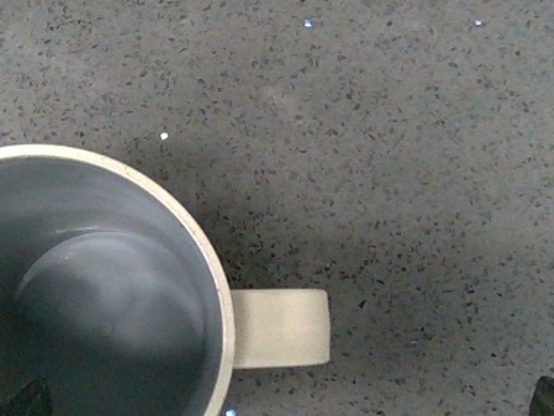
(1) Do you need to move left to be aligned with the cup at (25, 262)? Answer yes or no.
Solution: yes
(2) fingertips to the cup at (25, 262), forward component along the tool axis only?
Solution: approximately 9.9 centimeters
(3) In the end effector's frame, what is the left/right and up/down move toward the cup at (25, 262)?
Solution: left: 8.1 centimeters, down: 3.2 centimeters
